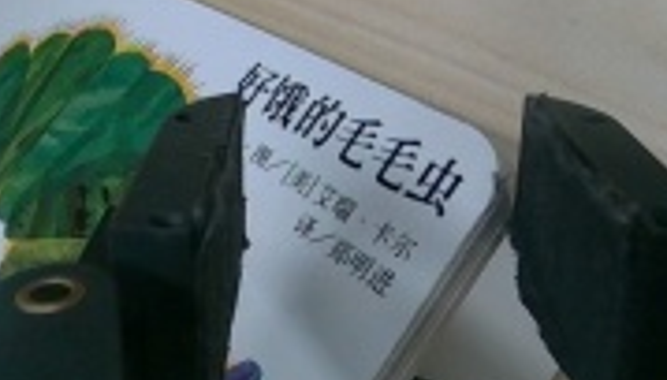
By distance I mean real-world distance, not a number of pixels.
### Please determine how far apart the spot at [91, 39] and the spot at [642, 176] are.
Around 169 mm.

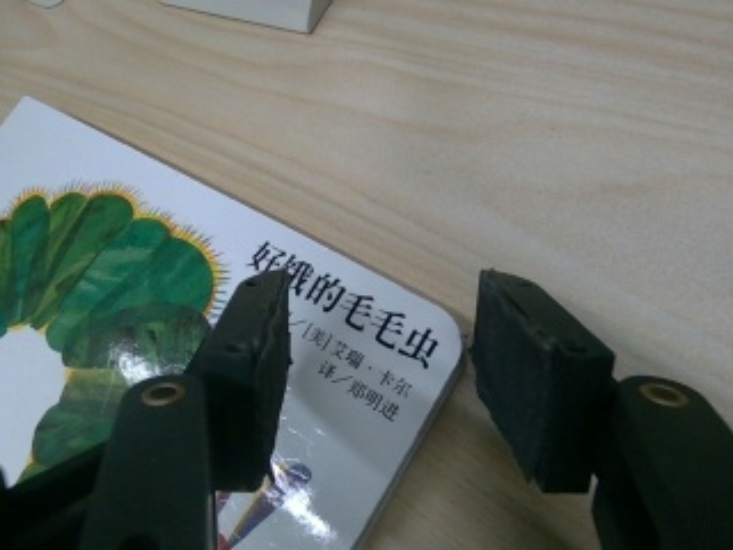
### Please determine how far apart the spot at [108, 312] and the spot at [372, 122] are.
Around 98 mm.

